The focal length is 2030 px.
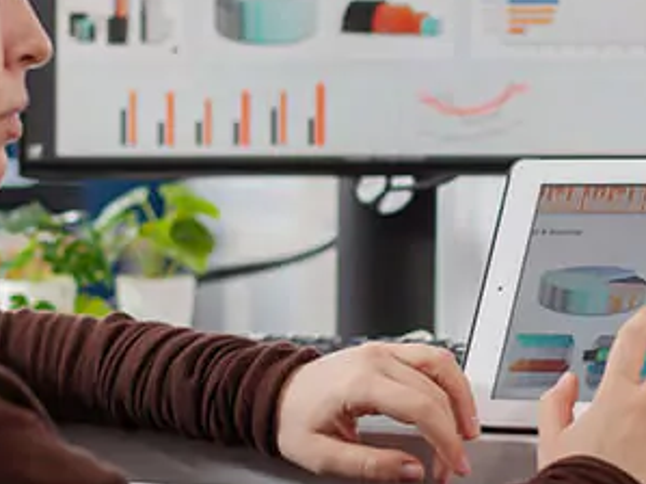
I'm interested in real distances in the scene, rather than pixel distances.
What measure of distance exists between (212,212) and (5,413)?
3.34 feet

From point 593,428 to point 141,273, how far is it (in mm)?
822

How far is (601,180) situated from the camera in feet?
4.29

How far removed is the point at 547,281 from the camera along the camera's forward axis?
127 cm

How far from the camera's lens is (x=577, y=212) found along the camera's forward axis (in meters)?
1.30

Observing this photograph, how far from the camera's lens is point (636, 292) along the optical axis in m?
1.23

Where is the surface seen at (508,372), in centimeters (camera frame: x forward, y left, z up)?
(124, -11, -8)

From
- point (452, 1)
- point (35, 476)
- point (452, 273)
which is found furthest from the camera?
point (452, 273)

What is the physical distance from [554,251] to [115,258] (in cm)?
59

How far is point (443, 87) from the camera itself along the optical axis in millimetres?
1728

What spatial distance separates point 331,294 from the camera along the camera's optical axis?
1945 mm

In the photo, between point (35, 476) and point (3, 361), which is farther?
point (3, 361)

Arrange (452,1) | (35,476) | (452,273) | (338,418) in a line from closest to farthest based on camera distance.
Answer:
(35,476) → (338,418) → (452,1) → (452,273)

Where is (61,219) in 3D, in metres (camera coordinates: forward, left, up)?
(1.78, 0.23, 0.02)

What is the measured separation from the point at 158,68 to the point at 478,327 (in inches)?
22.2

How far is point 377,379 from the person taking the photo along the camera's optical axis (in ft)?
3.62

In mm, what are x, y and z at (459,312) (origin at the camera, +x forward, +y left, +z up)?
(3308, -222, -114)

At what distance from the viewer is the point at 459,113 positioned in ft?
5.66

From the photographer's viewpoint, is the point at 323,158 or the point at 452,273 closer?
the point at 323,158

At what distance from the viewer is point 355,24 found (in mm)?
1733

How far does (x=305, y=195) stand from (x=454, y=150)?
2130 mm

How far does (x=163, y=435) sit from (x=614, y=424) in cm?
36

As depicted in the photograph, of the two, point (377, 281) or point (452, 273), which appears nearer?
point (377, 281)
